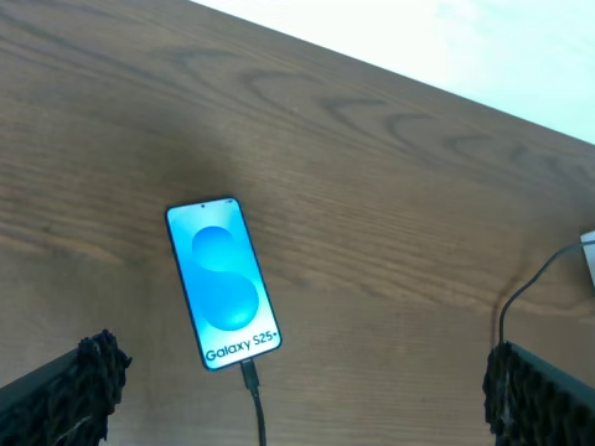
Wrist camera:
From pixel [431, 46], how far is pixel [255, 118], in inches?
They're about 11.1 in apart.
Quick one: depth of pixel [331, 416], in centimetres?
Close to 37.7 cm.
